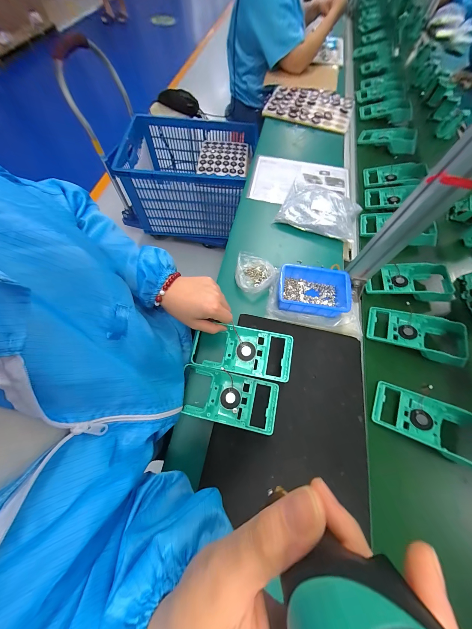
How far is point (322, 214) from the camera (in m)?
0.557
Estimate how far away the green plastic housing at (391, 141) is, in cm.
74.5
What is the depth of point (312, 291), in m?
0.440
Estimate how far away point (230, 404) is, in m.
0.351
